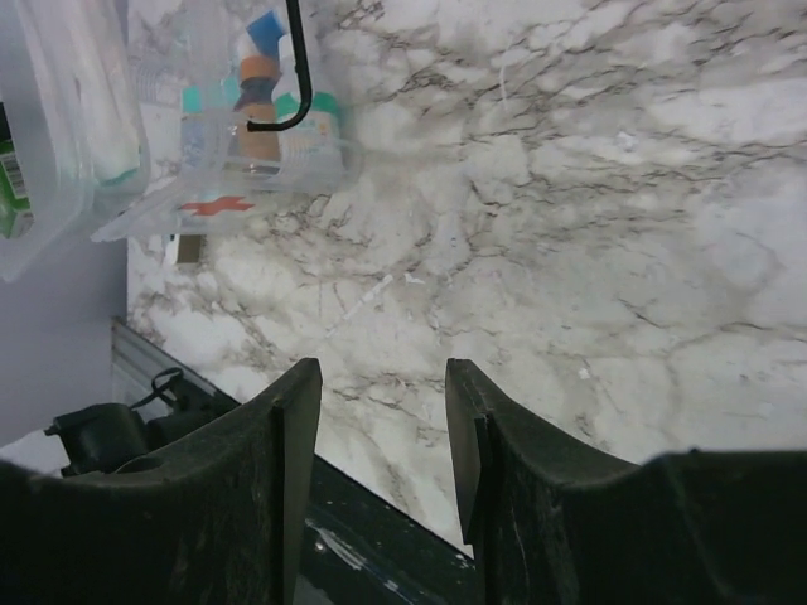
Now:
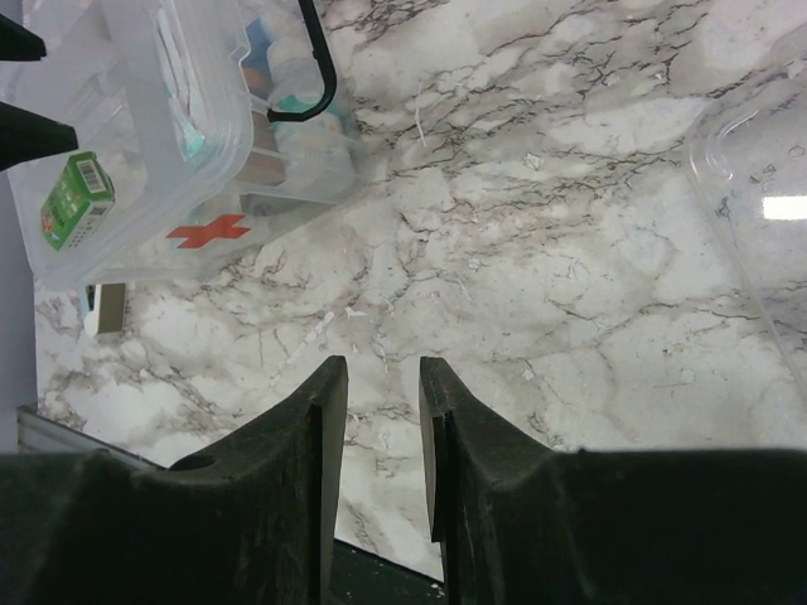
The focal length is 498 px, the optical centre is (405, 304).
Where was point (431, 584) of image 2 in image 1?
[456, 554]
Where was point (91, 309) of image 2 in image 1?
[172, 239]
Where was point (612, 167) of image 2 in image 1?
[719, 157]
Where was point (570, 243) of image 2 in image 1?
[653, 240]
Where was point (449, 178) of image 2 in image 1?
[528, 149]
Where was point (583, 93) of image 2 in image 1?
[699, 64]
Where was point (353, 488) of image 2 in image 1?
[393, 449]
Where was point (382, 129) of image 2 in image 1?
[463, 86]
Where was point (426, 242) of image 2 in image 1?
[495, 216]
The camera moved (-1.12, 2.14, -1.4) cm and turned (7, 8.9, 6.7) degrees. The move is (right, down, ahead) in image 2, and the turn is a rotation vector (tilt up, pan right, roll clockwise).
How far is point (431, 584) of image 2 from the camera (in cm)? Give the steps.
In image 1: (456, 554)
Lens distortion: small
Without the rotation = (456, 554) rotated by (-7, -8.9, -6.7) degrees = (414, 629)
Shift in y = 629 - 584 = 45 px
Pixels from centre = 629 - 304 = 325 px
Depth = (focal length · move down - pixels from centre · move ahead) / shift = (498 · 2.14 - 325 · (-1.4)) / 45 = (1065.72 - (-455)) / 45 = 1520.72 / 45 = 33.8 cm
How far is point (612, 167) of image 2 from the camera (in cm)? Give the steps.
In image 1: (719, 157)
Lens distortion: small
Without the rotation = (719, 157) rotated by (-7, -8.9, -6.7) degrees = (599, 202)
Shift in y = 202 - 167 = 35 px
Pixels from centre = 202 - 304 = -102 px
Depth = (focal length · move down - pixels from centre · move ahead) / shift = (498 · 2.14 - (-102) · (-1.4)) / 35 = (1065.72 - 142.8) / 35 = 922.92 / 35 = 26.4 cm
